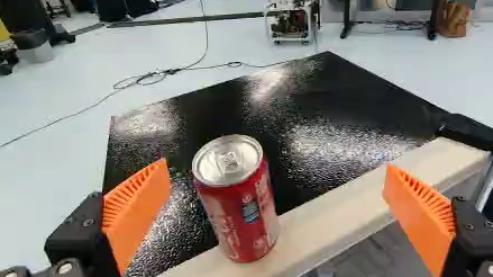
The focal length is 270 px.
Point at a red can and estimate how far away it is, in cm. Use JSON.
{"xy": [231, 181], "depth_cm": 18.8}
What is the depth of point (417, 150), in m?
0.333
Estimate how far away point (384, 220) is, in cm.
26.8
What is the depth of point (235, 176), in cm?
19.2
